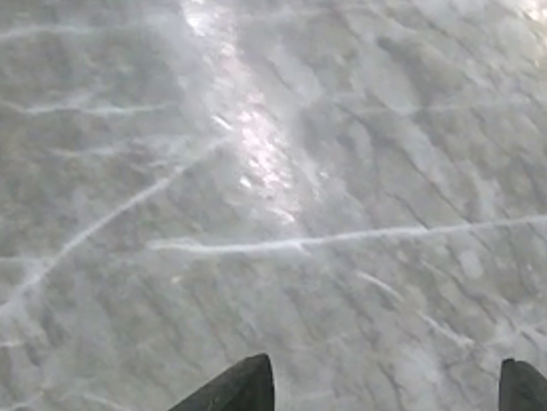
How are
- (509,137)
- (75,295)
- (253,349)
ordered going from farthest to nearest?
(75,295)
(253,349)
(509,137)

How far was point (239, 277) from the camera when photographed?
28.2 centimetres

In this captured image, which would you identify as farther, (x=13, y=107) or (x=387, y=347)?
(x=13, y=107)

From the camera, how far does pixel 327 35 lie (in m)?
0.274

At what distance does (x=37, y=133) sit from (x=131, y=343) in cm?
8.5

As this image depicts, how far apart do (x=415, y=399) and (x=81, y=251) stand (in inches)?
5.25

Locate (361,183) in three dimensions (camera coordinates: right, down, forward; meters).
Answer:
(0.030, -0.007, 0.268)

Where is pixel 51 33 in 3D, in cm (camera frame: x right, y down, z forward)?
(-7.9, -6.2, 30.9)

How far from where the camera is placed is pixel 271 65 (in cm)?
28.1

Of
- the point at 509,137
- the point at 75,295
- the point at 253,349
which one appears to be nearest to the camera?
the point at 509,137

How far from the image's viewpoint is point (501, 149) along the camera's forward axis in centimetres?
25.3

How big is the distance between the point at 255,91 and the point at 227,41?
2.0 centimetres

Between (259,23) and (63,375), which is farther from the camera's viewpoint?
(63,375)

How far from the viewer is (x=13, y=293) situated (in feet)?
1.022

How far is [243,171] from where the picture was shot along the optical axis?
0.927ft

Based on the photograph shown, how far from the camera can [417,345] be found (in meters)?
0.260

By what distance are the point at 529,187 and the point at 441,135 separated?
3.4cm

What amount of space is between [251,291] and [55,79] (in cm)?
10.7

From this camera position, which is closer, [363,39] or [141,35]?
[363,39]

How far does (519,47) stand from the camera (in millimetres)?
252

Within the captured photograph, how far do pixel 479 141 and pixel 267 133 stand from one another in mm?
73

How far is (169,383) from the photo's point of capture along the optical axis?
11.40 inches

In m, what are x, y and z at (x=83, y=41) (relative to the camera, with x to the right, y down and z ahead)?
(-0.067, -0.058, 0.305)
